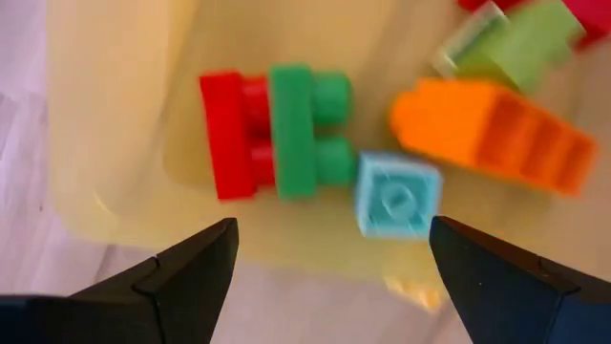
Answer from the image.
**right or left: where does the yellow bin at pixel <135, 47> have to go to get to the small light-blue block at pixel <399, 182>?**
Right

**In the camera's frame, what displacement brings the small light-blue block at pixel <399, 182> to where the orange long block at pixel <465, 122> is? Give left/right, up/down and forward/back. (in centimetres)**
Right 2.0 centimetres, then up 2.4 centimetres, then back 2.0 centimetres

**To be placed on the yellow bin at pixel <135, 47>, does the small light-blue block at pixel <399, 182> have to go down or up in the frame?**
Up

